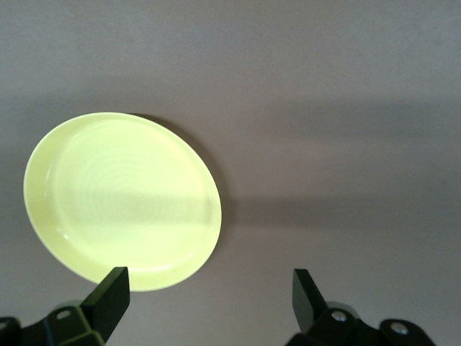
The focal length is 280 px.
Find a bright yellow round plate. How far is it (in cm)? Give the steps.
Location: (120, 194)
Edges: (24, 178), (220, 222)
Size in pixels = √((220 − 24)² + (222 − 178)²) = 201 px
Real size ≈ 18.4 cm
Depth = focal length × real size ÷ size in pixels = 280 × 18.4 ÷ 201 = 25.6 cm
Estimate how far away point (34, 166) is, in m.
0.251
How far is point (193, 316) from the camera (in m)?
0.321
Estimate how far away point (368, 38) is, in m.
0.217
